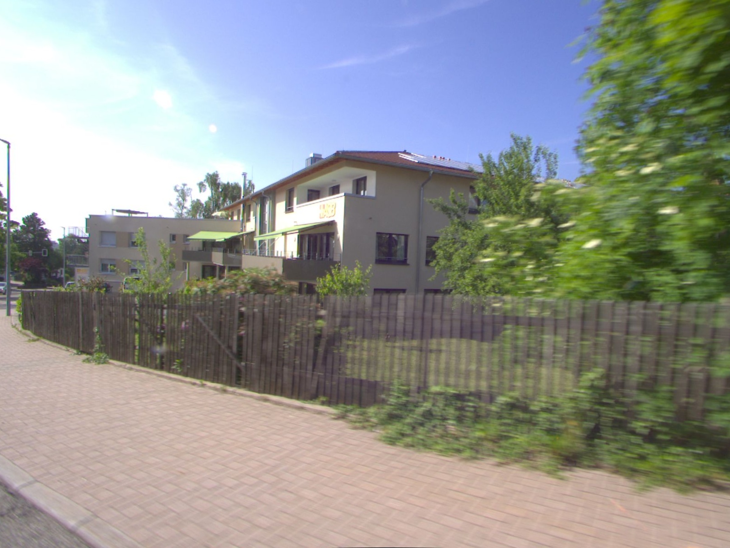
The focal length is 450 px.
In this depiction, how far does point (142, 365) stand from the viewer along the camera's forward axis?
7711mm

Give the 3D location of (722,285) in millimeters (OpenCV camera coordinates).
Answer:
(2539, 75, 3067)

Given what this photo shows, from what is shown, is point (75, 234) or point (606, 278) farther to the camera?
point (75, 234)

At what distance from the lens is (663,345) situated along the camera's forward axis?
3.07 metres

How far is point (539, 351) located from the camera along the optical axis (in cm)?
354

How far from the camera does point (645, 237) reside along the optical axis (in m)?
4.31

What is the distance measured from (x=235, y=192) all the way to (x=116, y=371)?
6331 cm

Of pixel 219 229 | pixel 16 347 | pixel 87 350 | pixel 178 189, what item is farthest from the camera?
pixel 178 189

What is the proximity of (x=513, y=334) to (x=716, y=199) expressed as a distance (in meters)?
1.85

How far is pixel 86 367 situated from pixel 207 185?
6709 cm

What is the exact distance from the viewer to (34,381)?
696 centimetres

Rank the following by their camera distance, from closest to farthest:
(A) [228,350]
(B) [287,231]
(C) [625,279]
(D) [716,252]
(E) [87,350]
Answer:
(D) [716,252], (C) [625,279], (A) [228,350], (E) [87,350], (B) [287,231]

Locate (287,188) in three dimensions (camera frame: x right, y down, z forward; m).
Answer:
(-5.50, -5.91, 32.56)

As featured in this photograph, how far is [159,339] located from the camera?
7.38 m

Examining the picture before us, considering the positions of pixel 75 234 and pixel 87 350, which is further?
pixel 75 234

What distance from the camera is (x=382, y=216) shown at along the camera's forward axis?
23946 mm

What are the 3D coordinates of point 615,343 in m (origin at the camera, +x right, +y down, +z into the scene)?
(1.91, 0.51, 3.32)

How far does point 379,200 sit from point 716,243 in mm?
21205

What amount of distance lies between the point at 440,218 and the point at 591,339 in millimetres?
22571

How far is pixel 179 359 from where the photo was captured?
7136 mm

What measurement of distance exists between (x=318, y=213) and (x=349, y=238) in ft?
13.6

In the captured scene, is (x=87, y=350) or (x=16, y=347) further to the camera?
(x=16, y=347)

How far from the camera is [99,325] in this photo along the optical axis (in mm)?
8890
